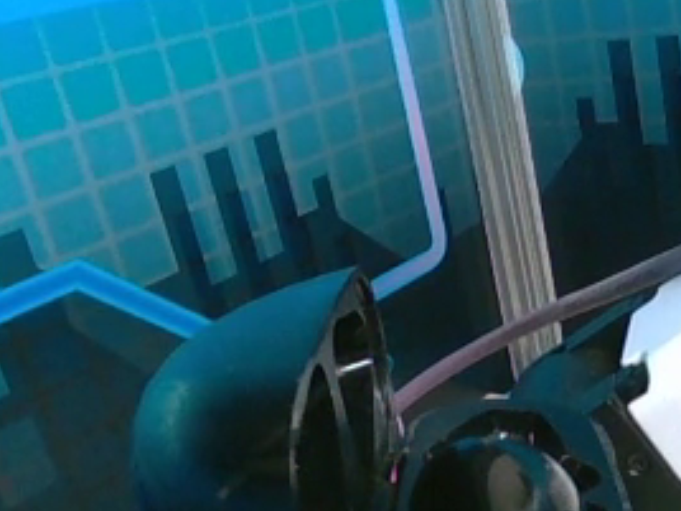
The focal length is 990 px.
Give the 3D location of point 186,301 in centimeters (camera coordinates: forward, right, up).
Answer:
(67.8, -9.9, -3.1)

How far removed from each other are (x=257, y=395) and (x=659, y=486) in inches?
7.15

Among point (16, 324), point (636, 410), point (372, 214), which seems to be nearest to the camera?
point (636, 410)

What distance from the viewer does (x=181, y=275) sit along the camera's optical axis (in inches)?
26.55

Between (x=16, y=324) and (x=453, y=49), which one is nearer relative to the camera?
(x=16, y=324)

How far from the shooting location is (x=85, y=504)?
63.3cm

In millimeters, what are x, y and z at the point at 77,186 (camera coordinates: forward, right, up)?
(623, -154, 40)

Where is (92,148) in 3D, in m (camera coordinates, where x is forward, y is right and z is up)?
(0.628, -0.146, 0.064)

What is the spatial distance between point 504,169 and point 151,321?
0.347 meters

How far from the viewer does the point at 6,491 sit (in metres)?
0.600

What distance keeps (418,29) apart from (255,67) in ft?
0.546

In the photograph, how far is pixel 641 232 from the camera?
80.9 cm

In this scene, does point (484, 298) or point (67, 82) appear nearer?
point (67, 82)

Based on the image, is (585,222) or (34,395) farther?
(585,222)

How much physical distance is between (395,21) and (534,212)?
20.9 centimetres

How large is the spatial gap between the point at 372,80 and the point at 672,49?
23.1cm

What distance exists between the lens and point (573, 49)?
0.791 metres

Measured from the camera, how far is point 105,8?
24.77 inches

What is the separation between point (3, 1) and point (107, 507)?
1.004ft

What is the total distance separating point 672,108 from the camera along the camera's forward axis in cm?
74.5

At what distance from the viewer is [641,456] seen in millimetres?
226

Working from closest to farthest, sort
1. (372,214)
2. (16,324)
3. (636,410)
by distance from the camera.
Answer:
(636,410) < (16,324) < (372,214)

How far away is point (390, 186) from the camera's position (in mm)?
800
